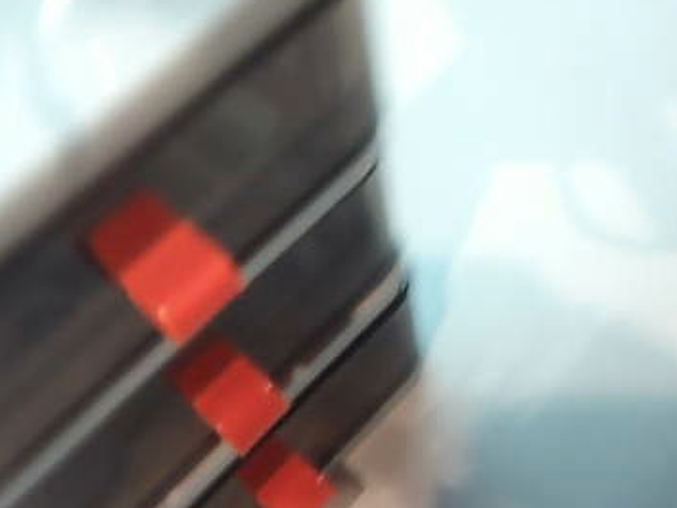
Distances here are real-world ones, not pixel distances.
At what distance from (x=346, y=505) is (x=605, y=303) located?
0.332 ft

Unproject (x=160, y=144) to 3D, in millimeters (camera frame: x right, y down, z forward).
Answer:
(-30, -18, 143)

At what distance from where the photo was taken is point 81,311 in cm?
15.4

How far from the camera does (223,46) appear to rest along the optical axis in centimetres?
14.0

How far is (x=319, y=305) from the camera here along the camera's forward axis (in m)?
0.216

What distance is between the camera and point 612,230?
0.292 m

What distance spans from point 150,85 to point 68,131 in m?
0.015

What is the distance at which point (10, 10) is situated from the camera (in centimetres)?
14.8

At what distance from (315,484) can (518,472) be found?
0.202 feet

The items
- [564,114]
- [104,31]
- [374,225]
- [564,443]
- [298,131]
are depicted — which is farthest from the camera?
[564,114]

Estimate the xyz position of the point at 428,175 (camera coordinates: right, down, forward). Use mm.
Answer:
(33, -29, 320)

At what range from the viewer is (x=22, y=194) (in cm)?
12.7

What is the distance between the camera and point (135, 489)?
0.659 feet

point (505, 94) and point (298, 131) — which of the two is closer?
point (298, 131)

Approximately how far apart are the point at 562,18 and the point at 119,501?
0.257 metres

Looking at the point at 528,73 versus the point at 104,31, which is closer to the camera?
the point at 104,31

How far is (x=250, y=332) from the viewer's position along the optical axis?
201 millimetres

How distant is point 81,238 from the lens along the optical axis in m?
0.144

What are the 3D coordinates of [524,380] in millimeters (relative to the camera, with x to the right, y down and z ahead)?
(56, 38, 268)

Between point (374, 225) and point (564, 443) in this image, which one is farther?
point (564, 443)

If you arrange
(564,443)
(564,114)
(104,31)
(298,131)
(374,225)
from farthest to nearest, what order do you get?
(564,114)
(564,443)
(374,225)
(298,131)
(104,31)

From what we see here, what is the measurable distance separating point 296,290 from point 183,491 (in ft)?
0.182

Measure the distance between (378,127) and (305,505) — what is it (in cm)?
10.3
